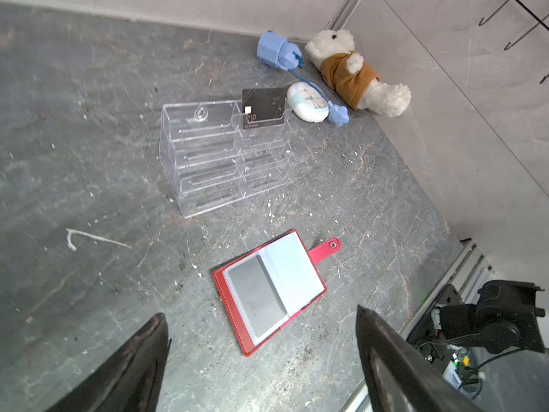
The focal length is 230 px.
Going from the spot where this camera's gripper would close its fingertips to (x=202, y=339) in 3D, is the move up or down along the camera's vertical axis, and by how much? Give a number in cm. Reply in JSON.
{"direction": "down", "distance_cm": 10.1}

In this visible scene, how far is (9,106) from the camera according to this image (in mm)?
273

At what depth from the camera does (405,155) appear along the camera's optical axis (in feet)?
2.26

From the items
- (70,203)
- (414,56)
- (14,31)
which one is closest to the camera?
(70,203)

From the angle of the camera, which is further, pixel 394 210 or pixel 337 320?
pixel 394 210

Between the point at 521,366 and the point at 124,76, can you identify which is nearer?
the point at 124,76

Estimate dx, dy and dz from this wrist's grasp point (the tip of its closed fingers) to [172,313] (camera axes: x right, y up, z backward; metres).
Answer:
(-0.116, -0.071, -0.176)

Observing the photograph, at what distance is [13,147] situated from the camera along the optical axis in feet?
0.85

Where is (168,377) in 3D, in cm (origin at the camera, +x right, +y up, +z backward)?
(-11.3, -17.0, -24.9)

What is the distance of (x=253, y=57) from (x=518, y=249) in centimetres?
79.0

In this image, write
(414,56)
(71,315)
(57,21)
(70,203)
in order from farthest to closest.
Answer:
(414,56)
(57,21)
(70,203)
(71,315)

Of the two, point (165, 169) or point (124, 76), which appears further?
point (124, 76)

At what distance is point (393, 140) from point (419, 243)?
0.30 meters

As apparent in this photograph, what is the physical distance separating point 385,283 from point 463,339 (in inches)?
5.34

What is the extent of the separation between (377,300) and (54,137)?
0.55m

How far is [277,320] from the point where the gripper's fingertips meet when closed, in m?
0.24

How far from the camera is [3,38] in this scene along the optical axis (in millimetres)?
300

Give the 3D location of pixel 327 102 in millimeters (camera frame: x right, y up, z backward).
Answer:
(125, 231, -540)

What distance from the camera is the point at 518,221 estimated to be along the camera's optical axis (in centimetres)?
58.1

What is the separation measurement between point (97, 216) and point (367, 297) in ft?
1.40

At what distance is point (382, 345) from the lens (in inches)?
3.01

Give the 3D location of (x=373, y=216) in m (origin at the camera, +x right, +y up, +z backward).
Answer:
(0.214, -0.020, -0.514)

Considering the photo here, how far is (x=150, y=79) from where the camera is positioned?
388mm

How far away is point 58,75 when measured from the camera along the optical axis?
0.32 m

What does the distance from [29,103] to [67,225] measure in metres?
0.17

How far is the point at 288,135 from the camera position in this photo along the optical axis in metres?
0.39

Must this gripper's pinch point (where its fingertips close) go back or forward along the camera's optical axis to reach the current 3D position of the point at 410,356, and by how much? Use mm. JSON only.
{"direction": "back", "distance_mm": 29}
